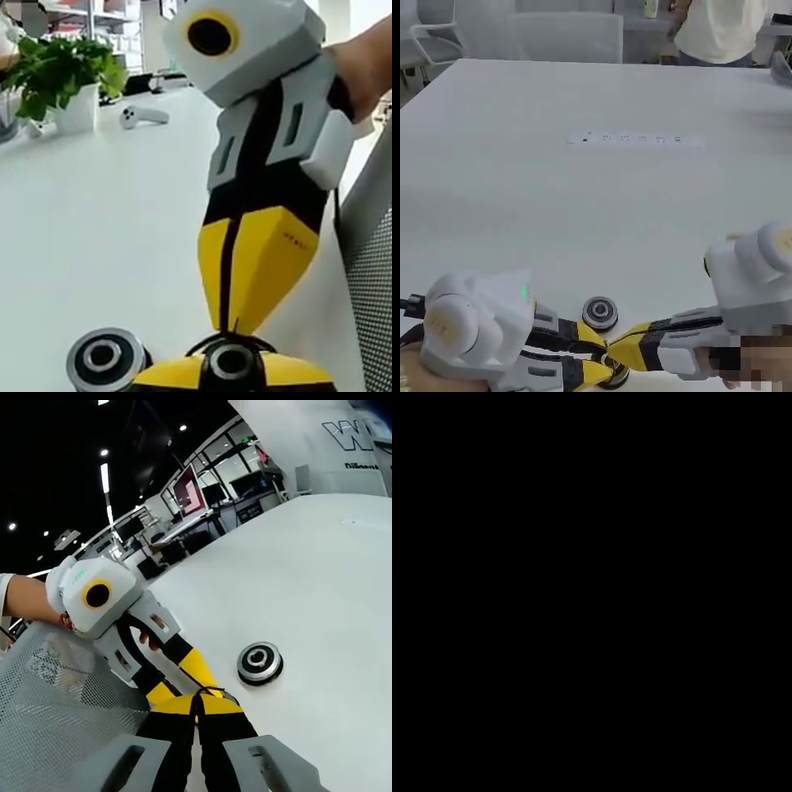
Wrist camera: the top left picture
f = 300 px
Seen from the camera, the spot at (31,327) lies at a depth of 17 cm.
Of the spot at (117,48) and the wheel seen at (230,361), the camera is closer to the wheel seen at (230,361).
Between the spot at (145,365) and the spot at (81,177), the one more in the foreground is the spot at (145,365).
